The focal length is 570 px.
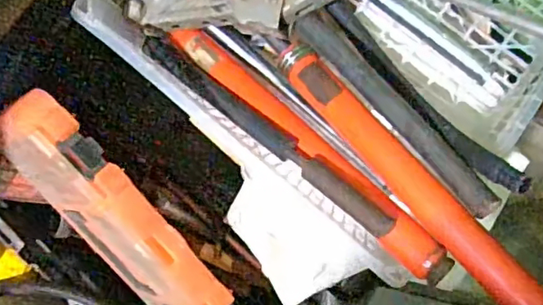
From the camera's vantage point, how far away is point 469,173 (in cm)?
50.6

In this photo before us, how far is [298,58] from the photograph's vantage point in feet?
1.90

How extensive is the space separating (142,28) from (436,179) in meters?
0.35

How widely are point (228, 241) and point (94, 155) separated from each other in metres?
0.24

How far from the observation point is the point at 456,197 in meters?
0.50

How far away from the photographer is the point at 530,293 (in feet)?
1.50

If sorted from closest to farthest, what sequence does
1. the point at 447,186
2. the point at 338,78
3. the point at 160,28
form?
the point at 447,186 < the point at 338,78 < the point at 160,28

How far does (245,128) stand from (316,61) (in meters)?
0.10

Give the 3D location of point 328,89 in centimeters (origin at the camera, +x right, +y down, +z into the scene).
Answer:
(5.6, -6.2, 56.0)

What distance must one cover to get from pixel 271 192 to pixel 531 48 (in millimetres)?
345

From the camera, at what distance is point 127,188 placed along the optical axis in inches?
23.20

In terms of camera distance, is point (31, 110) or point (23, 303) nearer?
point (31, 110)

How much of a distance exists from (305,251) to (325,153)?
0.17m

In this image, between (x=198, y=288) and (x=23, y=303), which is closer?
(x=198, y=288)

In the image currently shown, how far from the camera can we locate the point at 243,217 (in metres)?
0.72

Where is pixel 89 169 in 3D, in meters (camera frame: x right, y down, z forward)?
(-0.179, 0.017, 0.577)

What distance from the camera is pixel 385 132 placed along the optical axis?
541 millimetres

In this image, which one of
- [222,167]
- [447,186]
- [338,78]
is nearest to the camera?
[447,186]

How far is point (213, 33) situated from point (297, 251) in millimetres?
271

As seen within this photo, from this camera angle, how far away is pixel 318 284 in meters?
0.66

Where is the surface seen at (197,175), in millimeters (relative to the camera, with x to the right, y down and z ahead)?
(-99, 31, 773)

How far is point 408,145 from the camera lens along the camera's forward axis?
531 mm

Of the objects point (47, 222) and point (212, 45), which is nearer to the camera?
point (212, 45)
